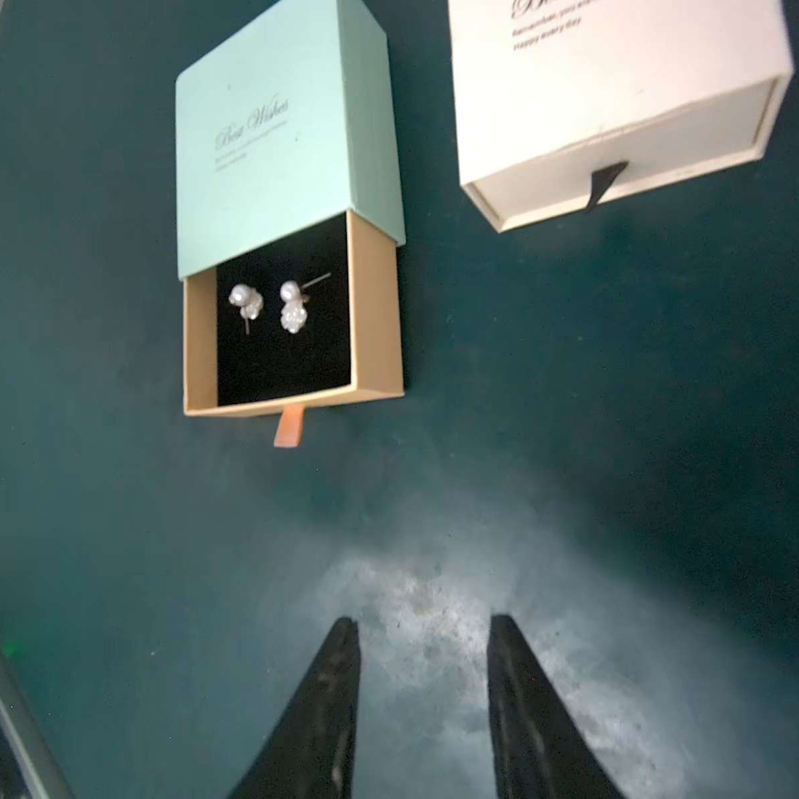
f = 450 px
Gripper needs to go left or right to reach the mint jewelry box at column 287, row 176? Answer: Left
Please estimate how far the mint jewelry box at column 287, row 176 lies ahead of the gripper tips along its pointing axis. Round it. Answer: About 5 inches
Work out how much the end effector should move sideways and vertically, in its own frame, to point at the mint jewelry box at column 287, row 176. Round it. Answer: Left 2 inches, up 3 inches
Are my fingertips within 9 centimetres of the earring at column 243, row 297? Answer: No
